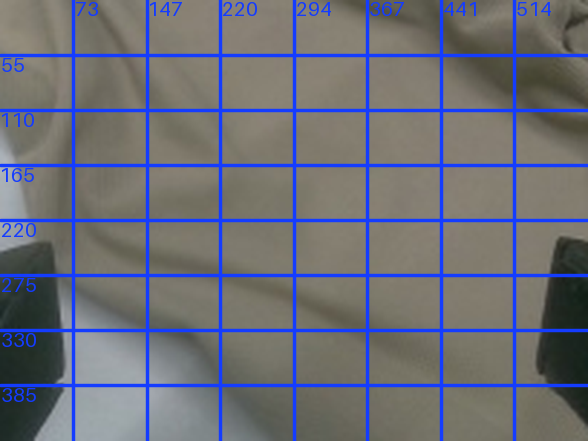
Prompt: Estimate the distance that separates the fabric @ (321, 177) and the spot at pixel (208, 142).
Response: about 3.5 centimeters

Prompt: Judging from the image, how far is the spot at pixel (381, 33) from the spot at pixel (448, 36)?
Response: about 2.5 centimeters

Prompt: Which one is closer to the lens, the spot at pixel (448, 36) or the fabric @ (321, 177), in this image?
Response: the fabric @ (321, 177)

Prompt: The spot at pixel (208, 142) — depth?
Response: about 18.6 centimeters

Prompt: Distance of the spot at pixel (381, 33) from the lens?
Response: about 22.8 centimeters

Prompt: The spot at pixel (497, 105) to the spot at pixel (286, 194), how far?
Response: about 8.2 centimeters

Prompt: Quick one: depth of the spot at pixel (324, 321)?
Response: about 15.7 centimeters

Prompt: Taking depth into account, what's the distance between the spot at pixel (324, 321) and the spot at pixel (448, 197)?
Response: about 5.7 centimeters

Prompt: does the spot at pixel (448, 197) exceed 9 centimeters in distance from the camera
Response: yes

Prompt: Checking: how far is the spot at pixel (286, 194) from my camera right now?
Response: about 17.9 centimeters

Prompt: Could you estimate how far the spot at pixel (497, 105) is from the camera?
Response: about 21.2 centimeters

